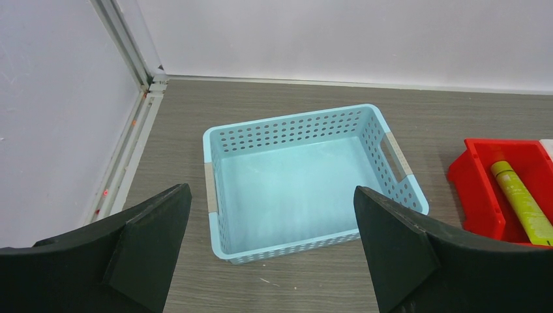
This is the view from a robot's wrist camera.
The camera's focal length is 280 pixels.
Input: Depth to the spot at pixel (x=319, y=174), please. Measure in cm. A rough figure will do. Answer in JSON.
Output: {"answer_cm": 50}
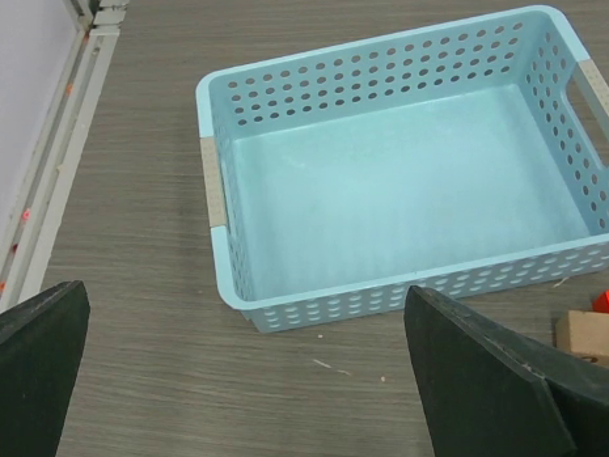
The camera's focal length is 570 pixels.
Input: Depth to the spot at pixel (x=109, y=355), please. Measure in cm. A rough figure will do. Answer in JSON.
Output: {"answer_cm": 44}
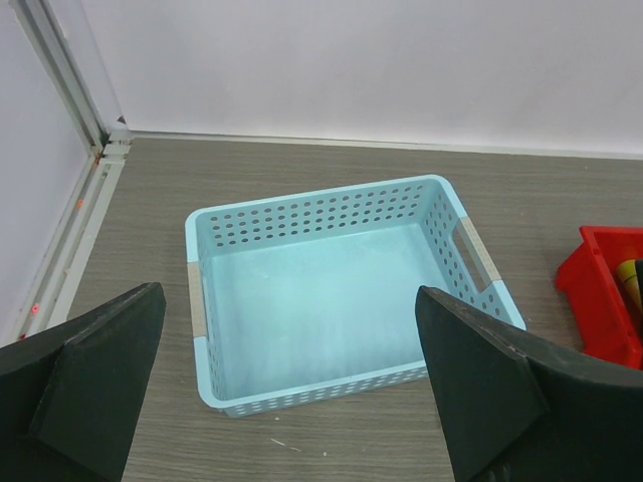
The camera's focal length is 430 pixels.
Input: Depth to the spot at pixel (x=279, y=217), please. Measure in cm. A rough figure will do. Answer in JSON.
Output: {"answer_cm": 49}
